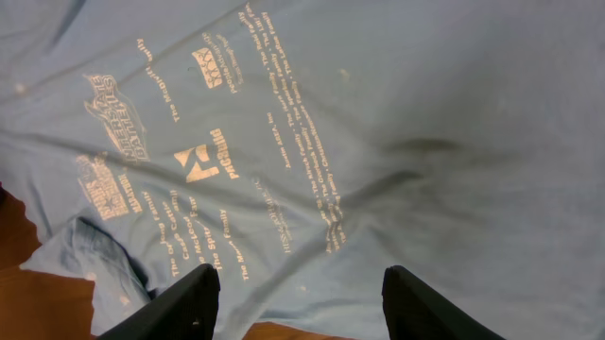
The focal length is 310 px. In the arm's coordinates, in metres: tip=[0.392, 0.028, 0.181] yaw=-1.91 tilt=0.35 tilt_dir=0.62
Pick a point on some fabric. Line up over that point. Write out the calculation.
Fabric: at (305, 143)
Where the gripper would land: (362, 161)
Offset right in the picture ≈ -0.051 m
Offset up in the picture ≈ 0.014 m
Picture right, in the arm's axes = (cos(yaw), sin(yaw)) = (cos(-1.91), sin(-1.91)) = (-0.333, -0.943)
Picture up, in the arm's axes = (-sin(yaw), cos(yaw)) = (0.943, -0.333)
Move = offset right * picture right + offset up * picture up = -0.051 * (-0.333, -0.943) + 0.014 * (0.943, -0.333) = (0.030, 0.043) m
New position = tip + move = (0.392, 0.028) + (0.030, 0.043) = (0.422, 0.071) m
Length of the move = sqrt(0.030^2 + 0.043^2) = 0.052 m
Lined up already (within 0.02 m)? 0.052 >= 0.02, so no
